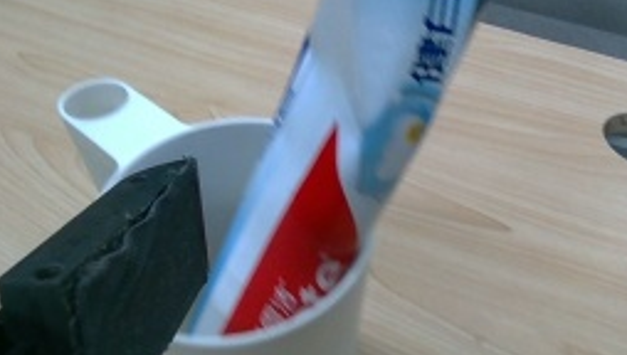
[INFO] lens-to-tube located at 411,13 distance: 4.2 inches
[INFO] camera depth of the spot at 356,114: 4.7 inches
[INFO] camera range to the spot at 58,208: 11.1 inches
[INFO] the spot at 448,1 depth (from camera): 4.2 inches
